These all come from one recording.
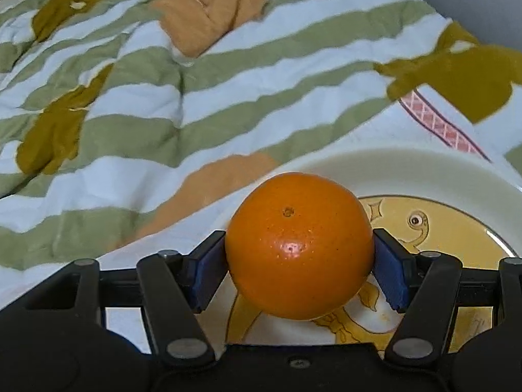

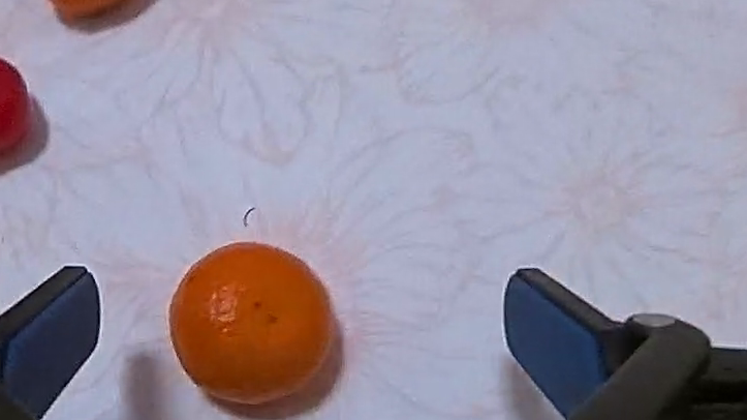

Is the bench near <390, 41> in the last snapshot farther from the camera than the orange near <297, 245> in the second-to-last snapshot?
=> yes
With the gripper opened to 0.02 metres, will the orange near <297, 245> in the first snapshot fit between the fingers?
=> no
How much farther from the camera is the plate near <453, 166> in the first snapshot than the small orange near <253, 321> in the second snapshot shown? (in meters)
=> 0.033 metres
